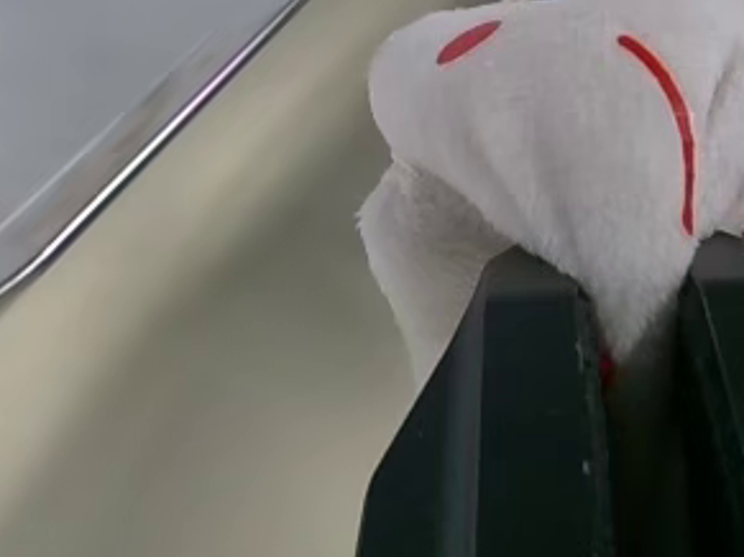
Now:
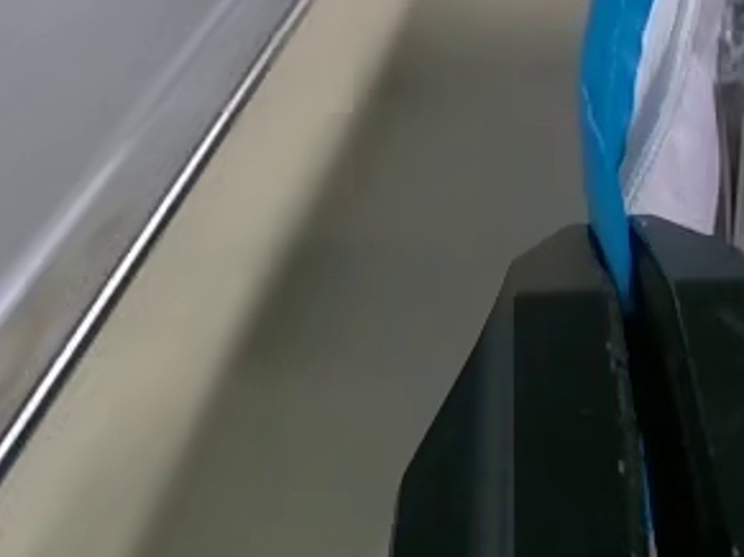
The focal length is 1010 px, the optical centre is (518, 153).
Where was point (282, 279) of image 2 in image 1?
[316, 119]
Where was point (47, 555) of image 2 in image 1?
[145, 248]
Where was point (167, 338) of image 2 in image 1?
[235, 144]
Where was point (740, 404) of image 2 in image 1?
on the gripper
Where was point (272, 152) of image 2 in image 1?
[322, 44]
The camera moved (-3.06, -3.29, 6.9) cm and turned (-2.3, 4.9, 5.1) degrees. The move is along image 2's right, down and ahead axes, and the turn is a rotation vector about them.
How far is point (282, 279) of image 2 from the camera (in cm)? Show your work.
In image 1: (316, 119)
Lens distortion: small
Corrected for the turn = (316, 119) rotated by (2.3, -4.9, -5.1) degrees = (220, 100)
Shift in y = 100 - 279 = -179 px
Pixels from centre = 100 - 153 = -53 px
Depth = (focal length * move down - pixels from centre * move ahead) / shift = (1010 * (-3.29) - (-53) * 6.9) / (-179) = (-3322.9 - (-365.7)) / (-179) = -2957.2 / (-179) = 16.5 cm
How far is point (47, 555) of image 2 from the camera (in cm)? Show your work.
In image 1: (145, 248)
Lens distortion: small
Corrected for the turn = (145, 248) rotated by (2.3, -4.9, -5.1) degrees = (54, 248)
Shift in y = 248 - 555 = -307 px
Pixels from centre = 248 - 153 = 95 px
Depth = (focal length * move down - pixels from centre * move ahead) / shift = (1010 * (-3.29) - 95 * 6.9) / (-307) = (-3322.9 - 655.5) / (-307) = -3978.4 / (-307) = 13.0 cm
